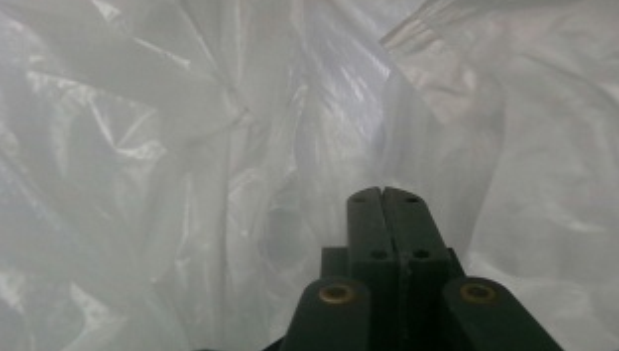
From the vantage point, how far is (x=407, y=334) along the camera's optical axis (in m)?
0.077

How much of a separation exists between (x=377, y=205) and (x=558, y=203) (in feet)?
0.342

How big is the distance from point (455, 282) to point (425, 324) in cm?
1.1

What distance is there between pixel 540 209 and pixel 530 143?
0.089 feet

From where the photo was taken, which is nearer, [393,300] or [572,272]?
[393,300]

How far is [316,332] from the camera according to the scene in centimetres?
6.3

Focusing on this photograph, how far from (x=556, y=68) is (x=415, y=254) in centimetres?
13.8

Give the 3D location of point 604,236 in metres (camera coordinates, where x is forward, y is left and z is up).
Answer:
(0.165, -0.120, -0.025)

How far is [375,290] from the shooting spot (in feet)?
0.257

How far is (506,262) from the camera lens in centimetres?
16.4

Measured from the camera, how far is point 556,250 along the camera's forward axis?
0.164 m

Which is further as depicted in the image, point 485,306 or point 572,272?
point 572,272

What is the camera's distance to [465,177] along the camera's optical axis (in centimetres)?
16.3

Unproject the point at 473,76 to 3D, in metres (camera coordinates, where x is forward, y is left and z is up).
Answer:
(0.170, -0.066, 0.040)

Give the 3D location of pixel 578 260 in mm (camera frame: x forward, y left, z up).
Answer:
(163, -108, -34)

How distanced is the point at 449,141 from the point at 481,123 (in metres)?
0.017

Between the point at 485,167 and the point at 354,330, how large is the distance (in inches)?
4.84

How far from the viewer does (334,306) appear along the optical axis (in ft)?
0.225

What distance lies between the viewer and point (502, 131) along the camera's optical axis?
16.9cm

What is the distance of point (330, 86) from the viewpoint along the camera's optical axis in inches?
6.32

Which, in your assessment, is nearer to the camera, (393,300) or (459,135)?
(393,300)
